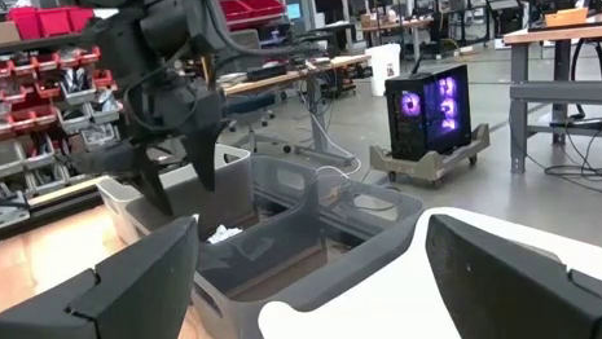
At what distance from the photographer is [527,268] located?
7.6 centimetres

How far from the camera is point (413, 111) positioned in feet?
7.558

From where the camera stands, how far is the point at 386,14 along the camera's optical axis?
449.2 cm

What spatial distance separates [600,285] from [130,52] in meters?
0.422

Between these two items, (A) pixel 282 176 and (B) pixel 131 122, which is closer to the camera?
(B) pixel 131 122

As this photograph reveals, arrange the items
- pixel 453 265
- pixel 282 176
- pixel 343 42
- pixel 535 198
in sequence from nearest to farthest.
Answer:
1. pixel 453 265
2. pixel 282 176
3. pixel 535 198
4. pixel 343 42

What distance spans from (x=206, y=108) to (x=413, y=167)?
206.4 centimetres

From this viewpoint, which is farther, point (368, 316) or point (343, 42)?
point (343, 42)

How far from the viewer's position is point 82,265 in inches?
20.24

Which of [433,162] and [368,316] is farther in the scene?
[433,162]

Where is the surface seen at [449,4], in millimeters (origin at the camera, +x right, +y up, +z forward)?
(1586, 1771, 4563)

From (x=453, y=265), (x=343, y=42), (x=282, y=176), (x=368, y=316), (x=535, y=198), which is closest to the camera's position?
(x=453, y=265)

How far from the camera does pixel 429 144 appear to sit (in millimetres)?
2335

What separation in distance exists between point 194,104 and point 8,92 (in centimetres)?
164.1

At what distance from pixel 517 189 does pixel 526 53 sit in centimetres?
69.6

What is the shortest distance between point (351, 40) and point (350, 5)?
1.392 feet

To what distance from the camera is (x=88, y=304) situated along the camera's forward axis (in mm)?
60

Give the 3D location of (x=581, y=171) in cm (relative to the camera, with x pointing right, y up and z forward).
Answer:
(149.5, -0.8, 234.5)

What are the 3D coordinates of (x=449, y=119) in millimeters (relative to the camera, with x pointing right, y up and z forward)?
(835, 283, 2427)

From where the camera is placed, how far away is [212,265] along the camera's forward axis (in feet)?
1.342

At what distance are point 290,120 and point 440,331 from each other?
3.513m

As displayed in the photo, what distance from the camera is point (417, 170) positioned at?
2.346 meters

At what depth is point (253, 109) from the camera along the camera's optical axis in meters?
2.580
